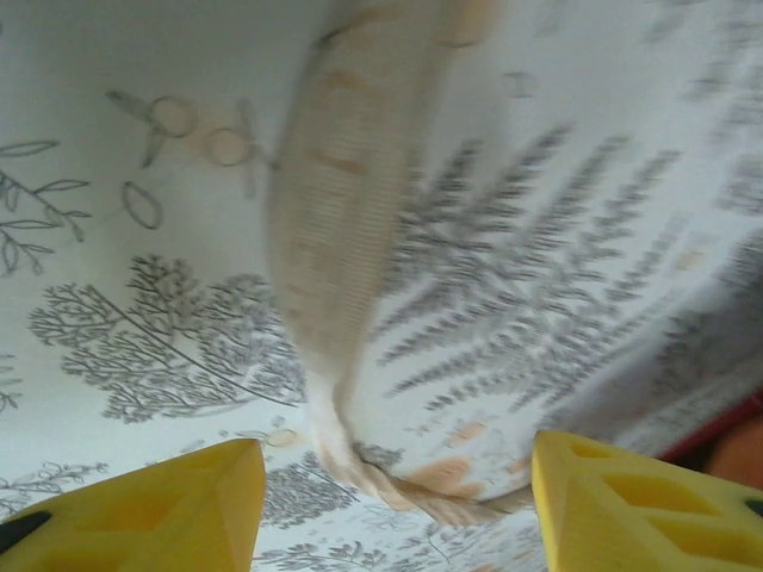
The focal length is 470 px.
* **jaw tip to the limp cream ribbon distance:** 0.063 metres
